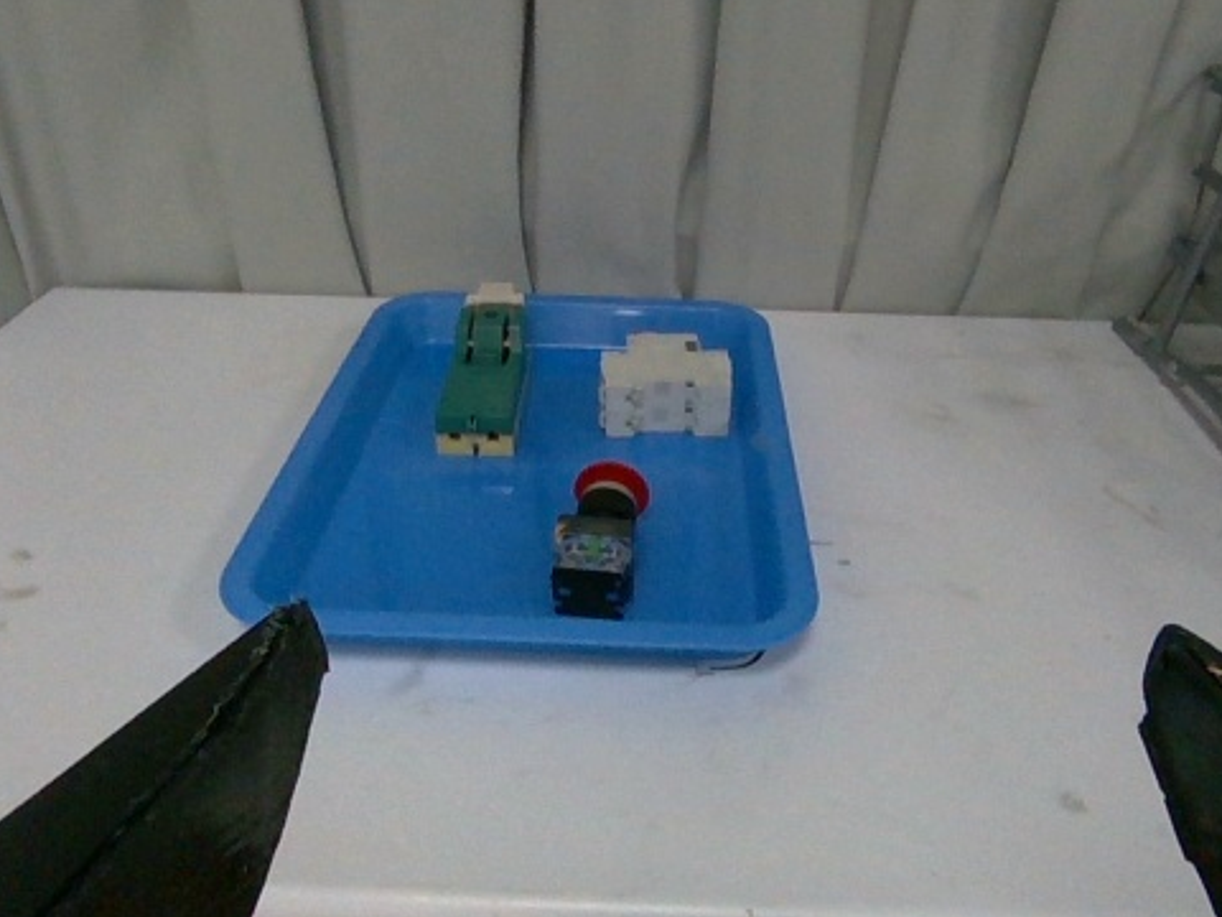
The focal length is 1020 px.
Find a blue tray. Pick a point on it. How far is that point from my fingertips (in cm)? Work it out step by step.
Where the fingertips would meet: at (712, 617), depth ~ 10.2 cm
Blue tray: at (398, 543), depth ~ 51.4 cm
Ahead = object depth - fingertip depth = 51.4 - 10.2 = 41.2 cm
Right of the fingertips ~ -12.3 cm
Down from the fingertips ~ 5.0 cm
Total distance = sqrt(ahead**2 + right**2 + down**2) = sqrt(41.2**2 + (-12.3)**2 + 5.0**2) = 43.3 cm
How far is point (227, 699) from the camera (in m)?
0.082
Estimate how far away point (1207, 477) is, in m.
0.573
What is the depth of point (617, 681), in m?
0.441
